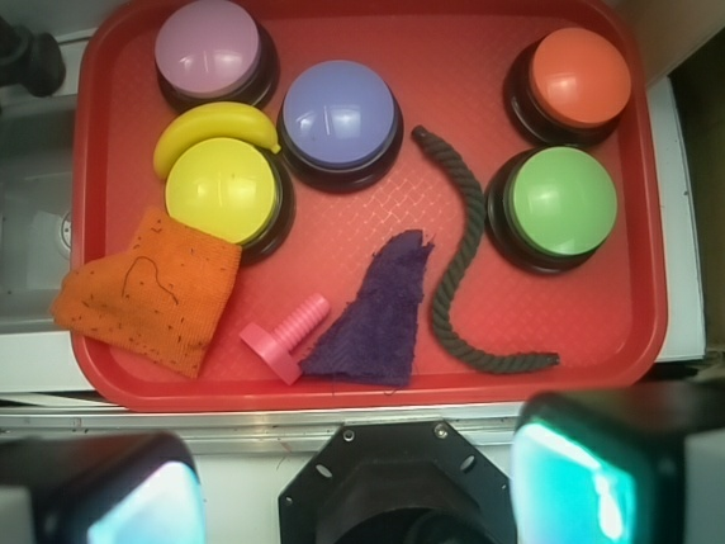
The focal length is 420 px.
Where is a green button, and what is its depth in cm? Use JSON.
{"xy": [564, 193], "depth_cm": 26.3}
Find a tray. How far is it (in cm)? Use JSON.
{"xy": [442, 53], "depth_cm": 30.1}
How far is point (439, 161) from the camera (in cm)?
29.1
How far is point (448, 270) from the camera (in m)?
0.284
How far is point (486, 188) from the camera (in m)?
0.294
